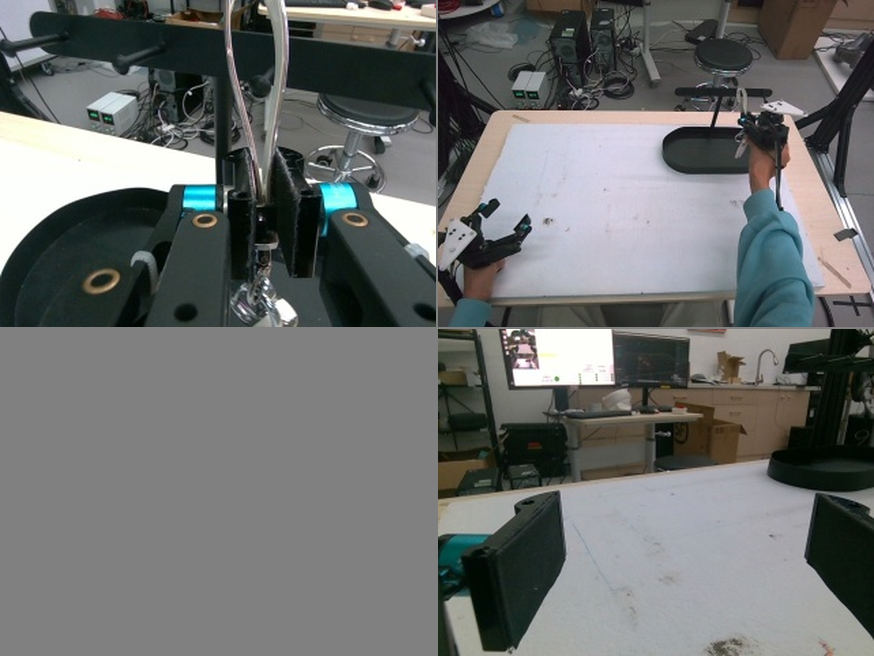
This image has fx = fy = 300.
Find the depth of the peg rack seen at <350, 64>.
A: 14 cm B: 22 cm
A
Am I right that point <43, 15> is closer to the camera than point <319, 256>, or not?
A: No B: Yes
A
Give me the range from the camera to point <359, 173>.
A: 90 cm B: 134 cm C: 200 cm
B
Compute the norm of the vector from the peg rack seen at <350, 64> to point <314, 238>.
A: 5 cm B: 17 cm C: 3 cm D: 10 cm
D
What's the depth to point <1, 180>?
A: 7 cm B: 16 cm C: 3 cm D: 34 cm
D
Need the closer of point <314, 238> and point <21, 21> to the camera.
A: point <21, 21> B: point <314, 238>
B
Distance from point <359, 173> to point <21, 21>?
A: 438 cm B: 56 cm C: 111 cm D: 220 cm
D
